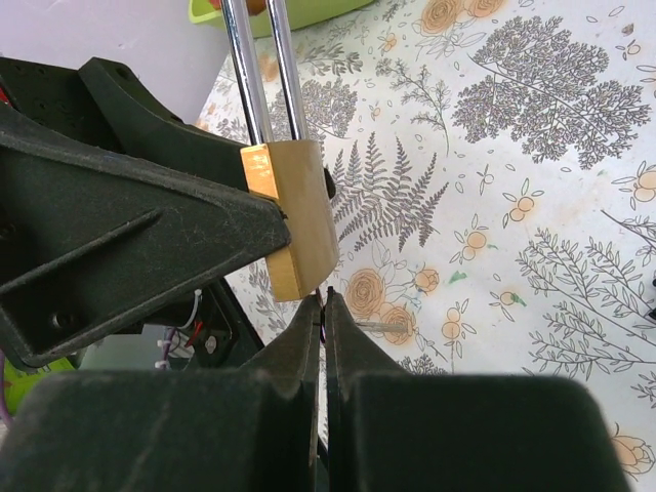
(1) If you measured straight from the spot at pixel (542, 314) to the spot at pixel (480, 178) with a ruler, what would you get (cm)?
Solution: 9.7cm
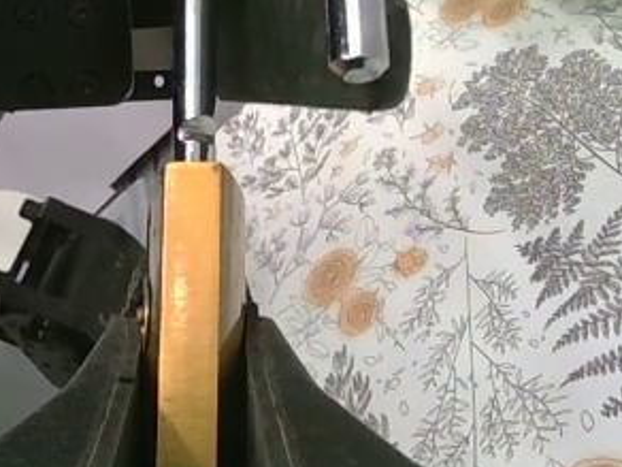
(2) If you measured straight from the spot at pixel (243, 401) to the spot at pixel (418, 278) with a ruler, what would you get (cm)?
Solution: 33.9cm
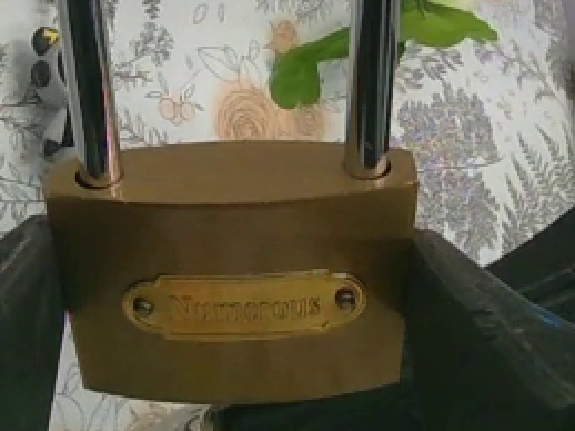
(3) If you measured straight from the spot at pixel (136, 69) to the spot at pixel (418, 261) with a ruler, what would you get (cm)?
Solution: 23.4cm
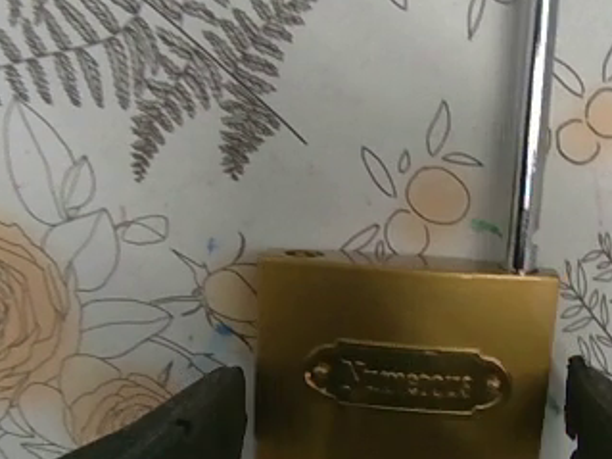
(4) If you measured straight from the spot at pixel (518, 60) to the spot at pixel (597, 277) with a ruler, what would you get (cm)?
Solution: 4.5cm
